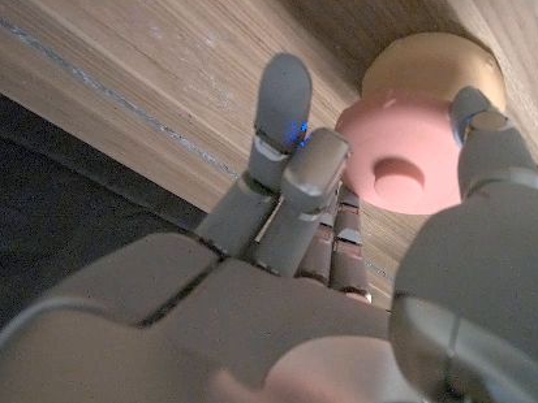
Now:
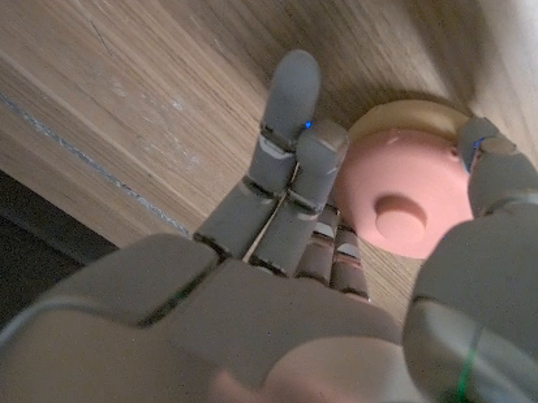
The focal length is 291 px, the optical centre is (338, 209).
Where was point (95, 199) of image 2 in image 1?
[142, 145]
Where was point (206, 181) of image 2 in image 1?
[241, 116]
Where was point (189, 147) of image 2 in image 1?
[224, 84]
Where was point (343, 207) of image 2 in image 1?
hidden
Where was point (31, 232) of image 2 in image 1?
[93, 179]
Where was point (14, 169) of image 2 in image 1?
[68, 123]
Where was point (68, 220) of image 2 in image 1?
[120, 167]
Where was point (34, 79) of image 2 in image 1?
[79, 32]
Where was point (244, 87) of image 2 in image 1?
[271, 17]
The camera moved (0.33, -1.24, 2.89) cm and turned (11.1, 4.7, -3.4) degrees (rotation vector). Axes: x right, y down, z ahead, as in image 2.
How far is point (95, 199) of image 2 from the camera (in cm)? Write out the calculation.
Same point in image 1: (142, 145)
Lens distortion: small
Without the rotation = (142, 145) rotated by (-11.1, -4.7, 3.4) degrees = (114, 188)
Shift in x = 114 - 95 = 19 px
Pixels from centre = 114 - 338 = -224 px
Depth = (focal length × move right - pixels from centre × move ahead) / shift = (291 × 0.33 - (-224) × 2.89) / 19 = (96.03 - (-647.36)) / 19 = 743.39 / 19 = 39.1 cm
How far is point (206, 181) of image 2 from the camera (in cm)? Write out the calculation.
Same point in image 1: (241, 116)
Lens distortion: small, but non-square pixels can throw off triangulation
Estimated depth ≈ 27.1 cm
